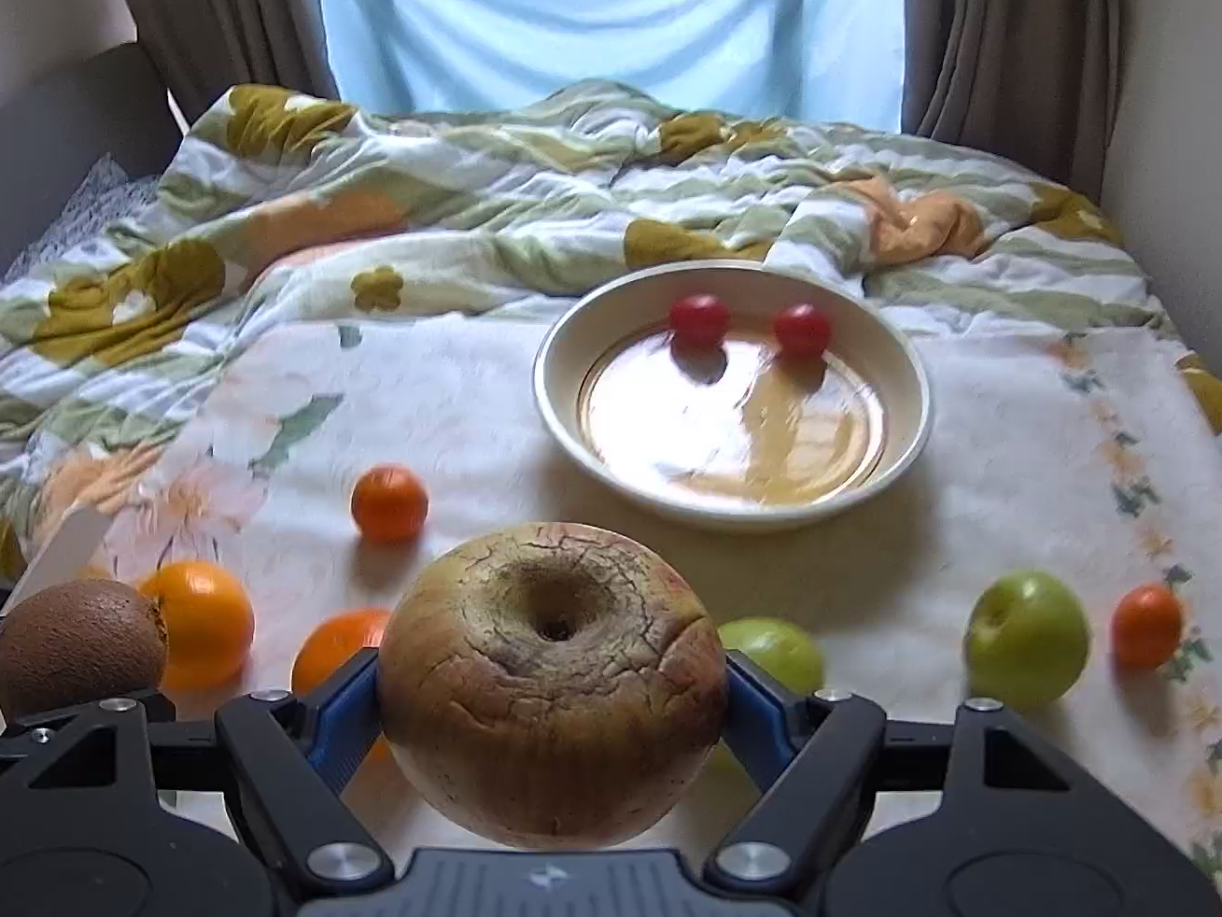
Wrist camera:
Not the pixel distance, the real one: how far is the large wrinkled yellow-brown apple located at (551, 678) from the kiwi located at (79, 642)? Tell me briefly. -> Looks like 13.4 cm.
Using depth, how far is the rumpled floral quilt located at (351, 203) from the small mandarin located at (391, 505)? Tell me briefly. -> roughly 74.5 cm
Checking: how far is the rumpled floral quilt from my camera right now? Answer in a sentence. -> I'd say 89.3 cm.
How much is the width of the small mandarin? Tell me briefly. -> The small mandarin: about 3.7 cm.
